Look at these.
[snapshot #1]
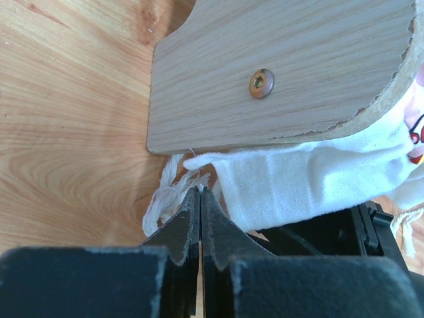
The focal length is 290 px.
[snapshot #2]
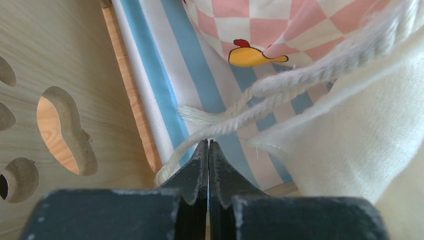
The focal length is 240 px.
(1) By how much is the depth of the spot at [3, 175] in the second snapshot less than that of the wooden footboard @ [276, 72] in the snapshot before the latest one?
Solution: 3.7 cm
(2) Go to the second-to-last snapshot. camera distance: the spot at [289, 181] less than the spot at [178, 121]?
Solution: yes
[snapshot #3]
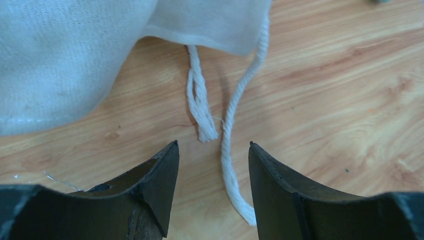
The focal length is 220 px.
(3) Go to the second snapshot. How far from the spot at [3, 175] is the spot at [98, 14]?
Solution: 22.5 cm
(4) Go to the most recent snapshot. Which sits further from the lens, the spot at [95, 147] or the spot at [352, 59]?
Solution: the spot at [352, 59]
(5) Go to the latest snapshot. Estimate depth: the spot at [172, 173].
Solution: 12.0 cm
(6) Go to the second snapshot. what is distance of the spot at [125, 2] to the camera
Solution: 21.9 cm
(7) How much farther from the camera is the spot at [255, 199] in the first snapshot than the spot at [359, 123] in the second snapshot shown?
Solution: 3.9 cm
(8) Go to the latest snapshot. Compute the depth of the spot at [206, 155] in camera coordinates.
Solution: 17.8 cm
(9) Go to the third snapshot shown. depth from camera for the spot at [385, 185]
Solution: 21.9 cm
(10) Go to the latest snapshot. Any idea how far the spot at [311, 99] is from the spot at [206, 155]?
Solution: 11.9 cm
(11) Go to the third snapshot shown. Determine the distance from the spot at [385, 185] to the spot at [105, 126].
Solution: 27.0 cm
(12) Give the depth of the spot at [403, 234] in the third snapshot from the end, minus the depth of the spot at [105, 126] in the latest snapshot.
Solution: 32.1 cm
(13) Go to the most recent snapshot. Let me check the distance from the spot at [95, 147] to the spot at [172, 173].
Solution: 7.6 cm
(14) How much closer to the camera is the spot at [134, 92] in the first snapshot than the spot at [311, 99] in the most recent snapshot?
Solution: 2.8 cm
